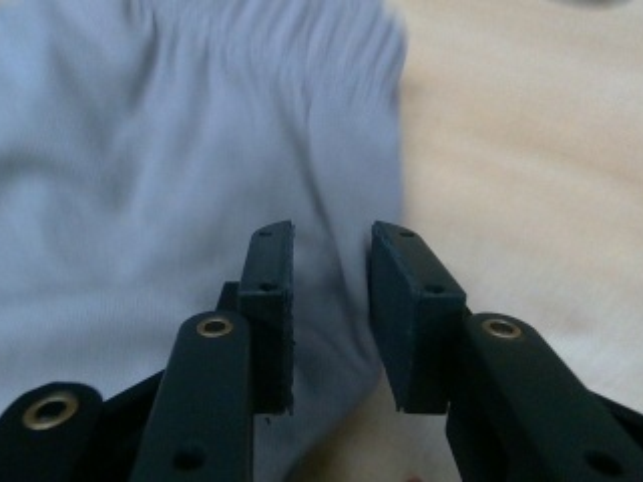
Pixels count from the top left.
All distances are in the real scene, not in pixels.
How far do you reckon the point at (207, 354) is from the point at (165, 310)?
The point at (207, 354) and the point at (165, 310) are 43 mm apart.
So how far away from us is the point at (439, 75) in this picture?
By my estimate, the point at (439, 75) is 162 mm from the camera.
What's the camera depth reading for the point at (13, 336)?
Along the camera's viewing axis, the point at (13, 336) is 94 mm out.
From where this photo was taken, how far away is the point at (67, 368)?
From the viewpoint of this photo, the point at (67, 368) is 93 mm away.
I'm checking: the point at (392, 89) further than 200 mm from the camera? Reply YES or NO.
NO.
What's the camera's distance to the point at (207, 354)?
The point at (207, 354) appears at a camera distance of 63 mm.
